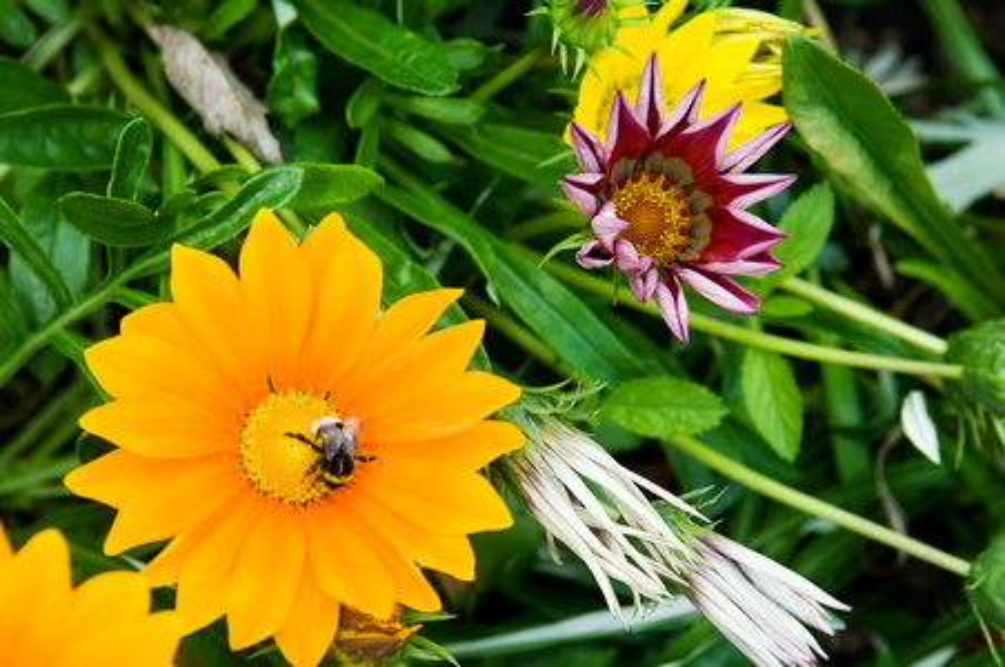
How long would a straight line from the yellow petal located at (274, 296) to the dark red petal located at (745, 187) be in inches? About 3.5 inches, straight-line.
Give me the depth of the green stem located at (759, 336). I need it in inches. It's 14.2 inches away.
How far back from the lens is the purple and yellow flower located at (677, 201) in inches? Estimated at 12.8 inches.
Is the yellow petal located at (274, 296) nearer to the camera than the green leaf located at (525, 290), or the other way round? the yellow petal
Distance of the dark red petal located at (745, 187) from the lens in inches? 12.3 inches, roughly.
